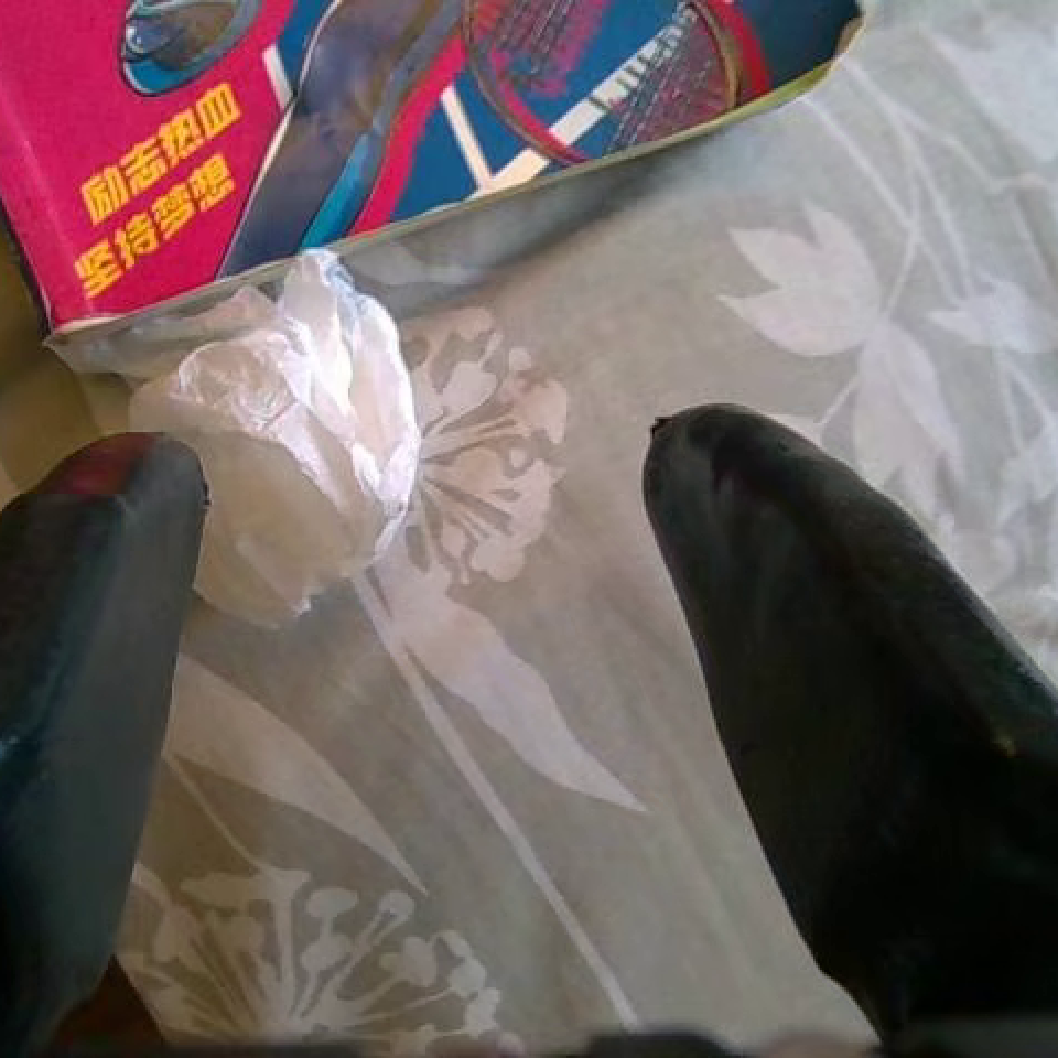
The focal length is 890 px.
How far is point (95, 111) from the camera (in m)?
0.129
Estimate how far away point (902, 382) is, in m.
0.184
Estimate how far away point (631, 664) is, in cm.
16.9
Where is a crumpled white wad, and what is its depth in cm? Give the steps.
Position in the image: (289, 430)
Edge pixels: (212, 342), (372, 561)
Apparent size = sqrt((372 - 212)^2 + (561 - 342)^2) = 271 px
Actual size ≈ 4.1 cm
Depth = focal length * actual size / apparent size = 890 * 4.1 / 271 = 13.5 cm
